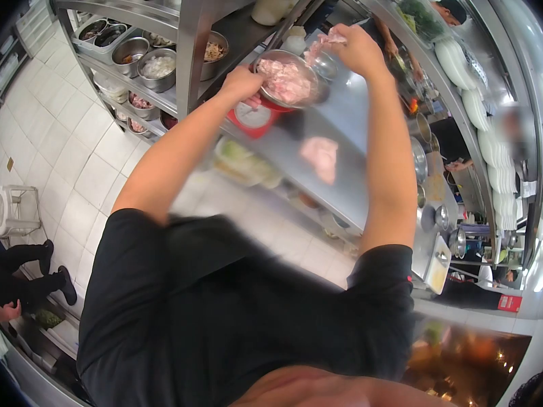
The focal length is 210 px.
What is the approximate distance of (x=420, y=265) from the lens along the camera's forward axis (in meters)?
0.979

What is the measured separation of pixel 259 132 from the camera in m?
0.591

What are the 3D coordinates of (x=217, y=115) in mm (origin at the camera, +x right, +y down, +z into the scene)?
(-87, -141, 306)

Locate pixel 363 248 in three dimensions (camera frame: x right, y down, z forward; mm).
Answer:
(139, 69, 291)

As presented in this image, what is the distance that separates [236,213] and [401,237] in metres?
1.221

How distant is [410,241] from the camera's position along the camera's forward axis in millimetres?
272

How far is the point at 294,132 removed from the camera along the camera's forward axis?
629 millimetres

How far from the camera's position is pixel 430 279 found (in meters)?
0.995

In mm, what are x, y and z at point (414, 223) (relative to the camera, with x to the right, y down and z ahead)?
(228, 32, 276)

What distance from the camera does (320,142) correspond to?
661 mm

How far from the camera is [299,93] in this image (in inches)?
17.93

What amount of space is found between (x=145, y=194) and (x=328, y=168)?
56.9 cm

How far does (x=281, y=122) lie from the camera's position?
606 mm

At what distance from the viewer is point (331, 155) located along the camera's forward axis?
678 millimetres

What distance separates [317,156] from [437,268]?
1.220 meters

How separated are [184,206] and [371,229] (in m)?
1.341
